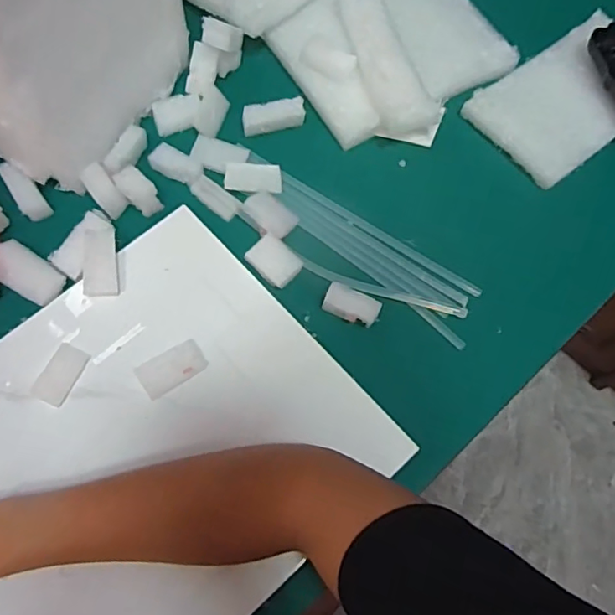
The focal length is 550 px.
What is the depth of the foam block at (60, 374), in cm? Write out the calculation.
Endpoints: (77, 347), (43, 401)
Real size ≈ 5.3 cm
Size in pixels = √((77 − 43)² + (401 − 347)²) = 64 px
Distance from the camera = focal length × real size ÷ size in pixels = 550 × 5.3 ÷ 64 = 45.5 cm
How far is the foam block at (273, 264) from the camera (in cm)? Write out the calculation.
Endpoints: (256, 242), (292, 279)
Real size ≈ 4.5 cm
Size in pixels = √((292 − 256)² + (279 − 242)²) = 52 px
Distance from the camera = focal length × real size ÷ size in pixels = 550 × 4.5 ÷ 52 = 47.6 cm
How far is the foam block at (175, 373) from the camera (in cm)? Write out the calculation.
Endpoints: (141, 386), (201, 349)
Real size ≈ 5.7 cm
Size in pixels = √((201 − 141)² + (386 − 349)²) = 70 px
Distance from the camera = focal length × real size ÷ size in pixels = 550 × 5.7 ÷ 70 = 44.8 cm
